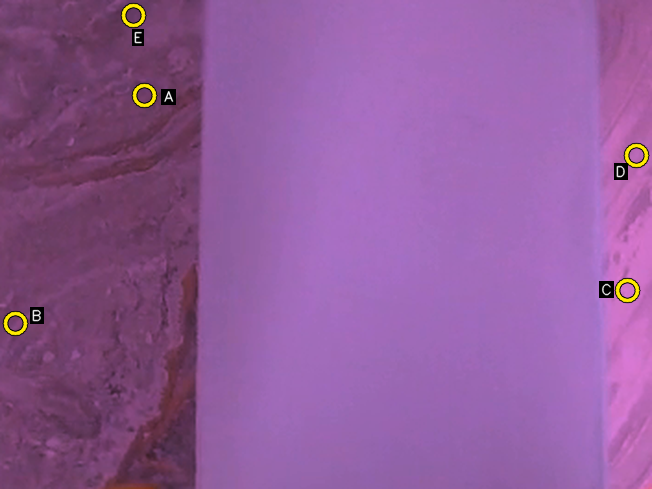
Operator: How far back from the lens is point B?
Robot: Approximately 18.8 cm.
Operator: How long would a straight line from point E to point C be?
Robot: Approximately 14.1 cm.
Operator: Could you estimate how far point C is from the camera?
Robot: Approximately 16.7 cm.
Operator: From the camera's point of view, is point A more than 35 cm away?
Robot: No.
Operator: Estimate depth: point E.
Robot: Approximately 19.0 cm.
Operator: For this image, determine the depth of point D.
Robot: Approximately 16.9 cm.
